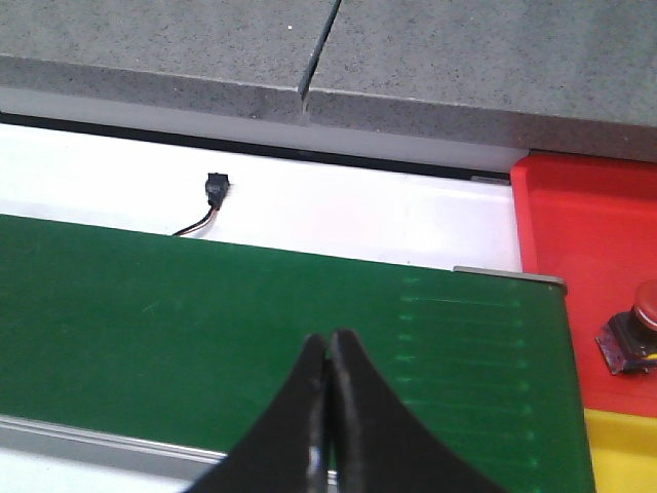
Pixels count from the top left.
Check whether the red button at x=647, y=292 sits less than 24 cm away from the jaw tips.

No.

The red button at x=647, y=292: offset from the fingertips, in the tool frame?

21.3 cm right, 8.6 cm down, 21.3 cm forward.

